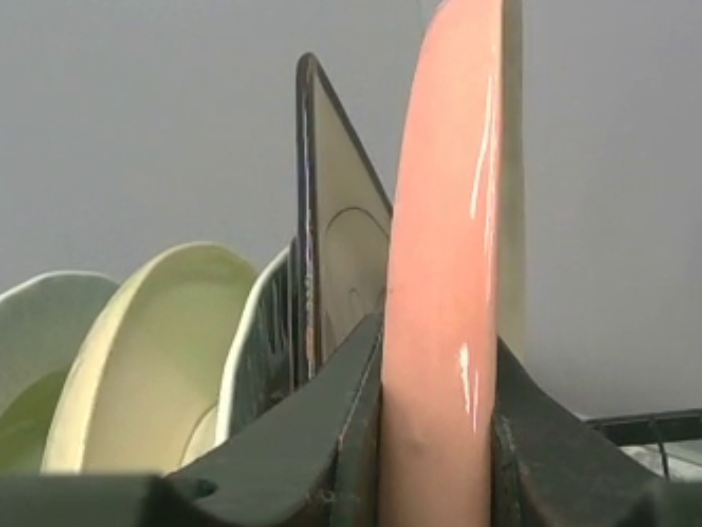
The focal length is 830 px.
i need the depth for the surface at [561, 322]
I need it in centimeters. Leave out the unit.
70.3
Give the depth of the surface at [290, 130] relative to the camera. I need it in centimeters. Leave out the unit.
54.3
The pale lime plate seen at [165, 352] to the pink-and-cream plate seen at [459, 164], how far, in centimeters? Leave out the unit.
13.9
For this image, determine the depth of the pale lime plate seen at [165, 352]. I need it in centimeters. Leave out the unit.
23.2
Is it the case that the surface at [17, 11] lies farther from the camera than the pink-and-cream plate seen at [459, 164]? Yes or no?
yes
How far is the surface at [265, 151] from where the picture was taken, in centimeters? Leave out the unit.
52.9
